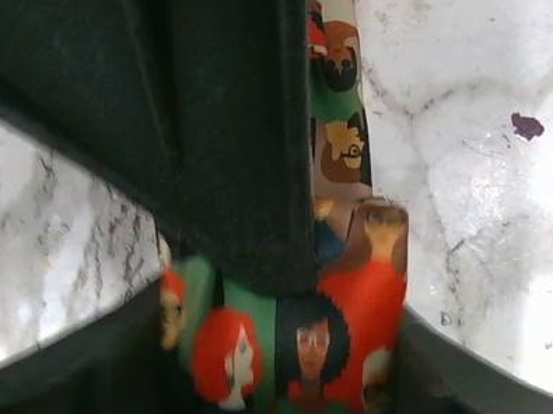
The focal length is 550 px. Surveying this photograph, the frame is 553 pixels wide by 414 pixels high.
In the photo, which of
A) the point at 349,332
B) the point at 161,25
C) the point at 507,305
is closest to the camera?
the point at 161,25

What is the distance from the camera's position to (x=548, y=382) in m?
0.14

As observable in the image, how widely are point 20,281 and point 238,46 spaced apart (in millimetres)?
112

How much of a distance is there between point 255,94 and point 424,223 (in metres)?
0.08

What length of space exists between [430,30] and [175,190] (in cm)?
10.4

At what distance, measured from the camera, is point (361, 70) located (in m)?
0.16

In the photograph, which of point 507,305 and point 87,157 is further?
point 507,305

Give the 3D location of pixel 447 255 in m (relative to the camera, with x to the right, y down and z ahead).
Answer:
(0.049, 0.014, 0.153)

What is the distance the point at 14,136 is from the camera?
169 mm

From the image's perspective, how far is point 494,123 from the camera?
157 millimetres

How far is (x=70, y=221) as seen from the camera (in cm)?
16.4

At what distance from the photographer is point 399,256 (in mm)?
110

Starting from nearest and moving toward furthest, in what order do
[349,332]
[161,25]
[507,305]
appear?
[161,25] < [349,332] < [507,305]

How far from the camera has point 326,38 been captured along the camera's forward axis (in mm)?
159

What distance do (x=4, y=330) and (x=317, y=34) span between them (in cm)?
12.4

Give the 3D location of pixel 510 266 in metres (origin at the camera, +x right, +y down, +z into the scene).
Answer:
(0.066, 0.017, 0.150)

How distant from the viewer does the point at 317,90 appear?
0.515 feet

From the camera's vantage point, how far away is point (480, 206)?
0.15 m

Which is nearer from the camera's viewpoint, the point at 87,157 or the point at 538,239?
the point at 87,157

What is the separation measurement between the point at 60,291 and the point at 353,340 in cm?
9.5

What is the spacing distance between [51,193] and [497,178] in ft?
0.43

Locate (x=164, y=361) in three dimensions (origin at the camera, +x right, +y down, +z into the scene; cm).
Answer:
(-2.2, 3.1, 11.0)

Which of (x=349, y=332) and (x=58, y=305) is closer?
(x=349, y=332)
